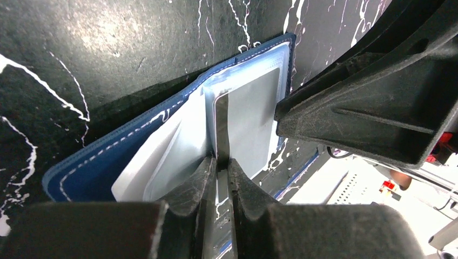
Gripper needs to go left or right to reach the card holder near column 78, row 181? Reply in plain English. Should be left.
